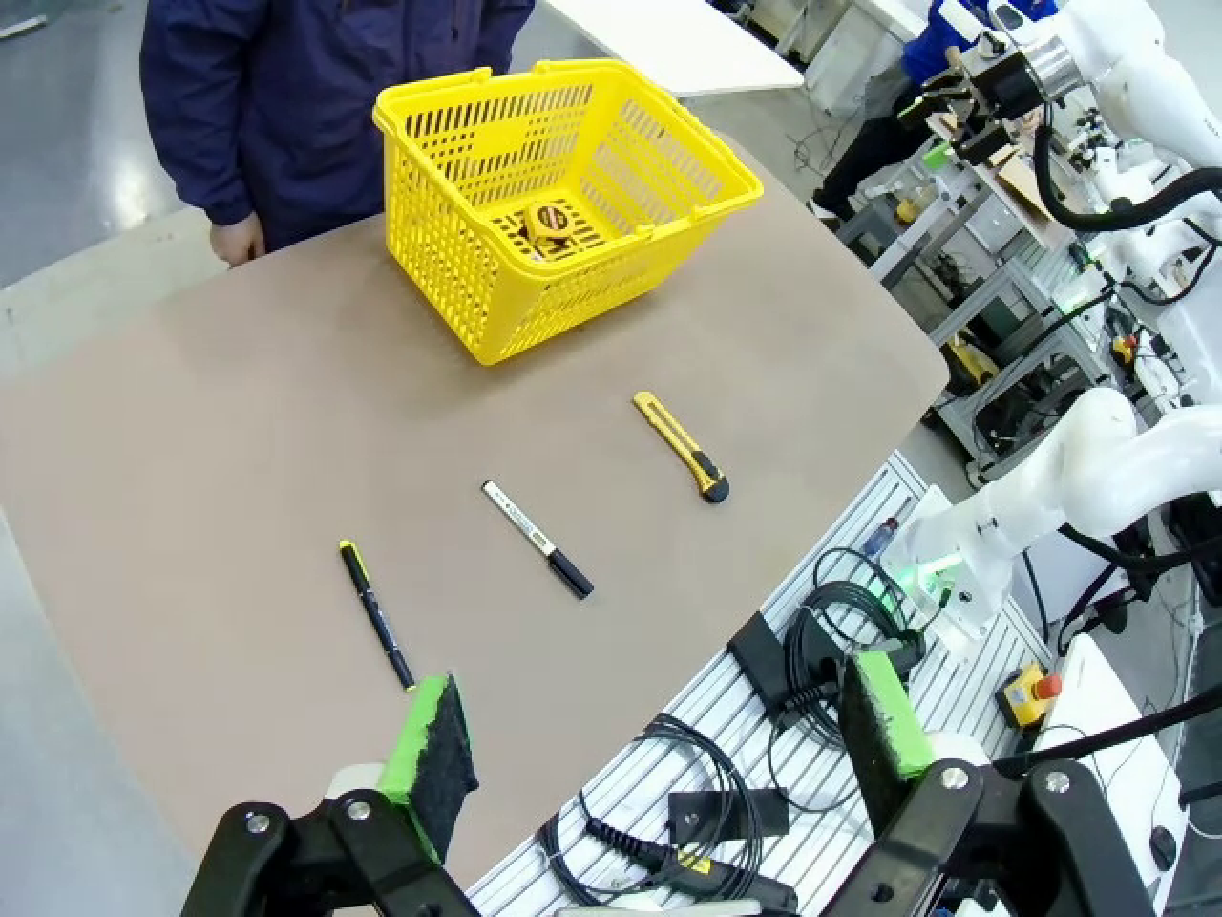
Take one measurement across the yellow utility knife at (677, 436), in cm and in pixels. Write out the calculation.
Physical size: about 14.1 cm
Opposite edges: (645, 392), (722, 499)
Size in the image = sqrt((722 - 645)^2 + (499 - 392)^2) = 132 px
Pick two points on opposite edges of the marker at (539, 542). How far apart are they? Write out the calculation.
Physical size: about 13.6 cm
Opposite edges: (484, 483), (587, 593)
Size in the image = sqrt((587 - 484)^2 + (593 - 483)^2) = 151 px
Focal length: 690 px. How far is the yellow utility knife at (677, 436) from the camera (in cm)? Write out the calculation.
Distance = focal length * physical size / size in the image = 690 * 14.1 / 132 = 73.7 cm
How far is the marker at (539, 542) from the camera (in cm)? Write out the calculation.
Distance = focal length * physical size / size in the image = 690 * 13.6 / 151 = 62.1 cm
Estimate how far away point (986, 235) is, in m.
2.241
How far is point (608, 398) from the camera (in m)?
0.729
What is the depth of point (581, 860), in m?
0.618
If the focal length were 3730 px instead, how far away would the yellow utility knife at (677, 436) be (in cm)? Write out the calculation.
Distance = focal length * physical size / size in the image = 3730 * 14.1 / 132 = 398.4 cm
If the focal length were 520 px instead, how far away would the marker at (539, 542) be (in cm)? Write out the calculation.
Distance = focal length * physical size / size in the image = 520 * 13.6 / 151 = 46.8 cm
